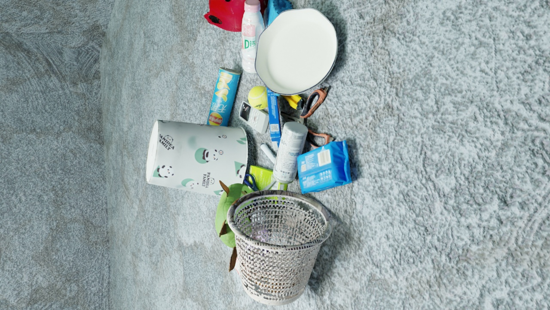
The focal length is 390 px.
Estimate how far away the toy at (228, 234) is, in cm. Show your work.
Opposite edges: (241, 183), (228, 271)
Actual size across the view: about 22.3 cm
Apparent size = sqrt((241 - 228)^2 + (271 - 183)^2) = 89 px
Depth = focal length * actual size / apparent size = 390 * 22.3 / 89 = 97.7 cm
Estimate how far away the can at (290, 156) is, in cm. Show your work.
Opposite edges: (297, 122), (281, 182)
Actual size across the view: about 15.1 cm
Apparent size = sqrt((297 - 281)^2 + (182 - 122)^2) = 62 px
Depth = focal length * actual size / apparent size = 390 * 15.1 / 62 = 95.0 cm
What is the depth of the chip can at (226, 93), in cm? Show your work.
Opposite edges: (230, 69), (217, 125)
Actual size across the view: about 18.5 cm
Apparent size = sqrt((230 - 217)^2 + (125 - 69)^2) = 57 px
Depth = focal length * actual size / apparent size = 390 * 18.5 / 57 = 126.6 cm
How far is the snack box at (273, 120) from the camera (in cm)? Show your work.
Opposite edges: (273, 92), (276, 152)
Actual size across the view: about 15.3 cm
Apparent size = sqrt((276 - 273)^2 + (152 - 92)^2) = 60 px
Depth = focal length * actual size / apparent size = 390 * 15.3 / 60 = 99.5 cm
